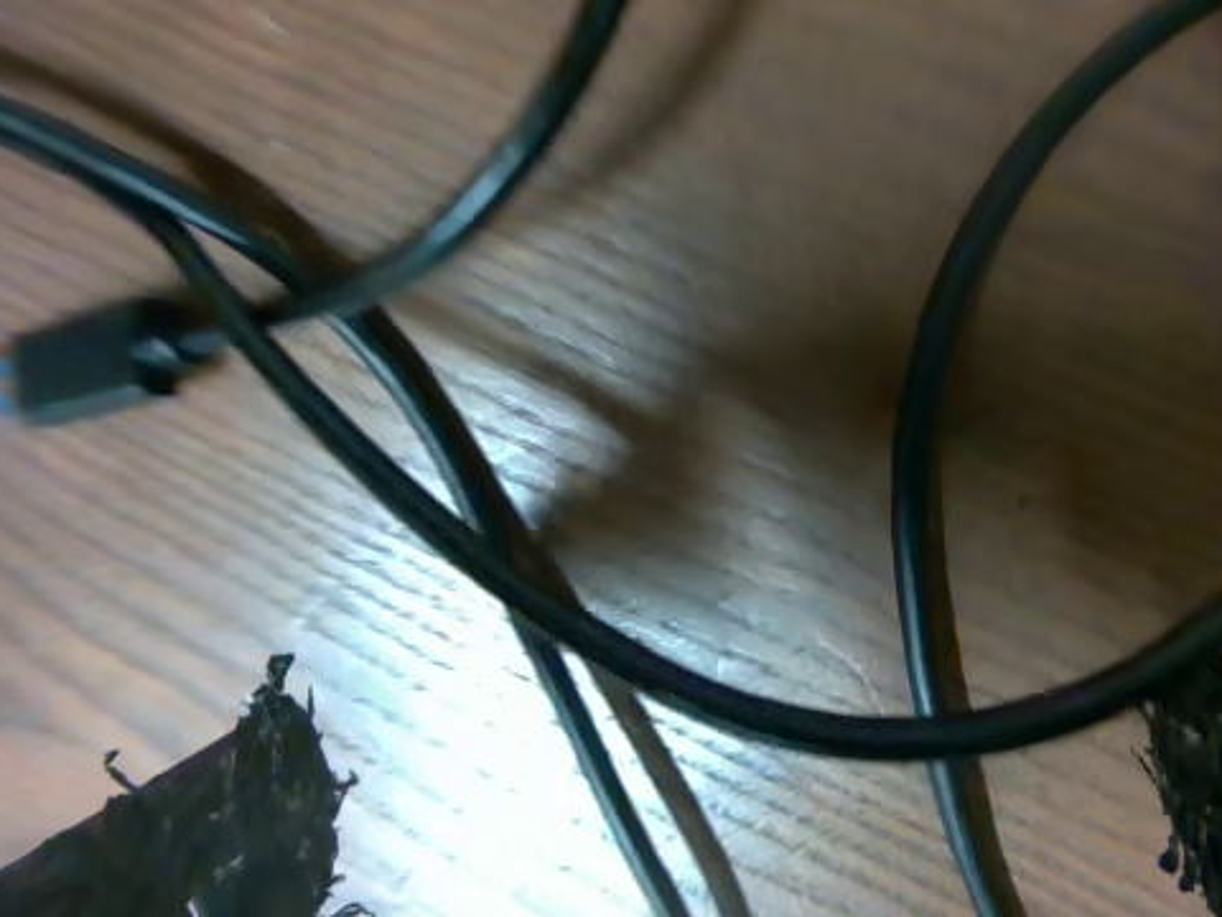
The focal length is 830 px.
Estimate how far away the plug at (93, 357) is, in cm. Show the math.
Physical size ≈ 1.5 cm
Edge pixels: (81, 315), (108, 411)
Apparent size = √((108 - 81)² + (411 - 315)²) = 100 px
Depth = focal length · physical size / apparent size = 830 · 1.5 / 100 = 12.4 cm
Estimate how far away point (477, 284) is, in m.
0.120
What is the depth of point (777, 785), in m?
0.126
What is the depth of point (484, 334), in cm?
12.1
